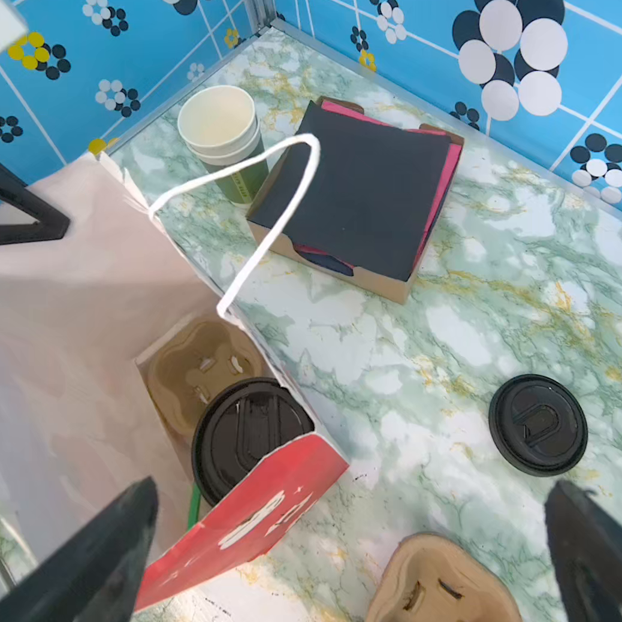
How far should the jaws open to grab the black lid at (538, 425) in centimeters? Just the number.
9.1
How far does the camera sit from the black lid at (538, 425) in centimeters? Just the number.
38.7
